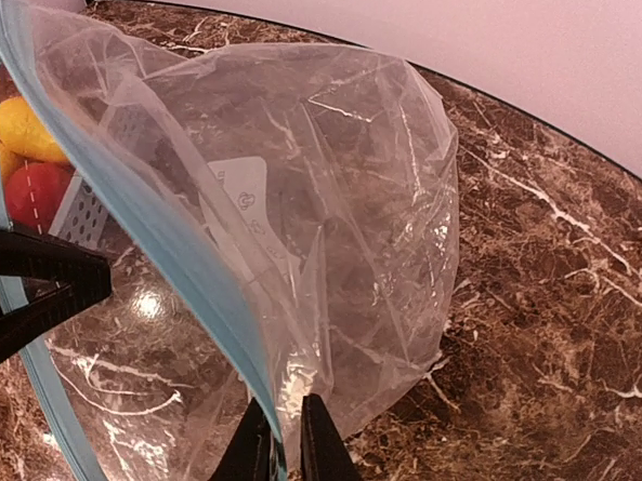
[request] Question for the scene: gripper goes 10 cm ahead in its facing direction — is the yellow fruit near (25,135) still beyond it? True or false?
[reply] true
[request] Please state the horizontal and vertical adjustment that aligns the gripper's axis with the yellow fruit near (25,135). In centimetres, please. Reply in plain English.
[reply] About 22.8 cm left and 4.2 cm up.
